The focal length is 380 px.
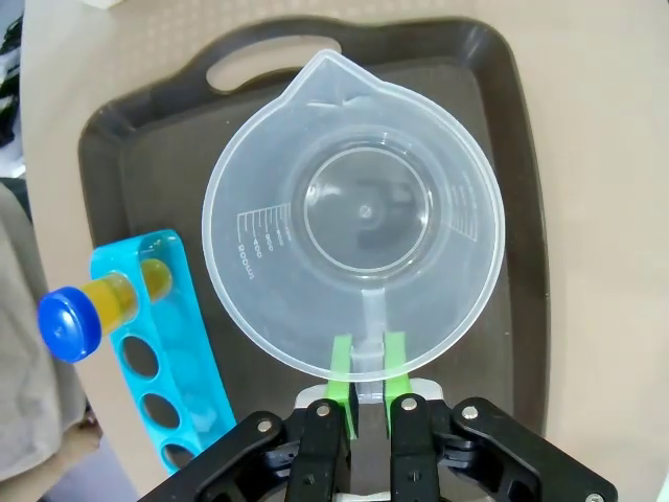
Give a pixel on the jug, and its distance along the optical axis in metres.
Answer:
(355, 213), 0.209 metres

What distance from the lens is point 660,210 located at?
0.733 ft

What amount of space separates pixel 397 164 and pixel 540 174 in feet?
0.359

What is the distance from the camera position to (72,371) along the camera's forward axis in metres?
0.338

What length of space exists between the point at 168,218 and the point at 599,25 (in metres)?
0.352

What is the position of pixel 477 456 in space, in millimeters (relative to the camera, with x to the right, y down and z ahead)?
(39, 56, 91)

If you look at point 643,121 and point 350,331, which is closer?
point 350,331

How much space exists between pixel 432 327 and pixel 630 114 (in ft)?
0.806

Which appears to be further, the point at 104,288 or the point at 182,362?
the point at 182,362

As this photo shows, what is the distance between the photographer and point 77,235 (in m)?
0.253

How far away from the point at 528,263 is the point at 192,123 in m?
0.235

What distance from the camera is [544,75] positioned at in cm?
21.3

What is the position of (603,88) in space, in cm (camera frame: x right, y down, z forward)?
(19.5, -12.4, 21.0)

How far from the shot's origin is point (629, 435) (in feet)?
0.863

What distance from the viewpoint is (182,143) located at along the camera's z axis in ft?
0.764

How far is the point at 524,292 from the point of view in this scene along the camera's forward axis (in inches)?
8.92

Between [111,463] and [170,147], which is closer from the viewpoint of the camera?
[170,147]

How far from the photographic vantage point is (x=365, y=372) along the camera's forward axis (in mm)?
118
